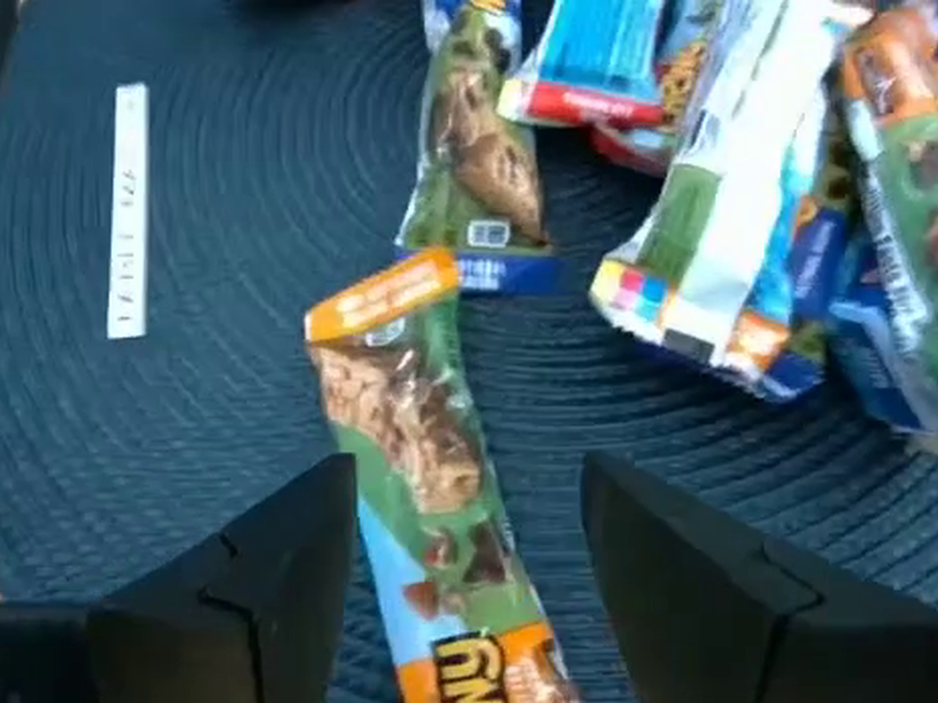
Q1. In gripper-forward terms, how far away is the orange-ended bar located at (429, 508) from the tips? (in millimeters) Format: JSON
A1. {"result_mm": 16}

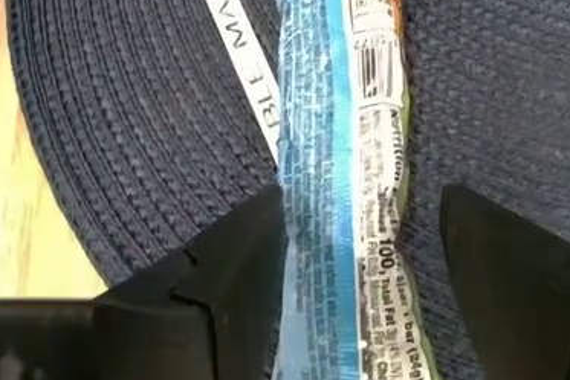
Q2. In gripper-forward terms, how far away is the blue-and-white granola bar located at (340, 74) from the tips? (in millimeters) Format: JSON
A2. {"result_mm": 32}

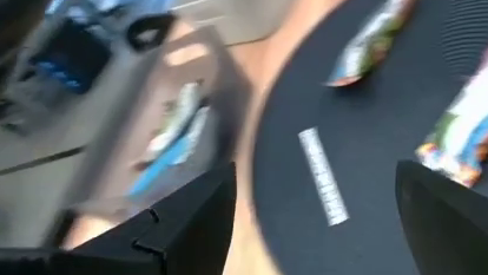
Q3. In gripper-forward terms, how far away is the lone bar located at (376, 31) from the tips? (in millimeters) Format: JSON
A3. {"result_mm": 254}

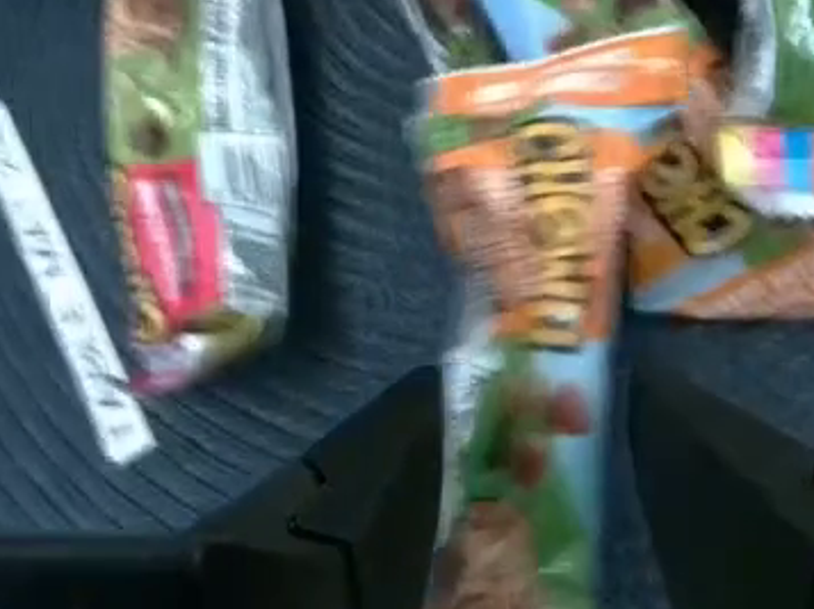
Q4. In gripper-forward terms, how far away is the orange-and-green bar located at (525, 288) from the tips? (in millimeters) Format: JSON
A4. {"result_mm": 5}

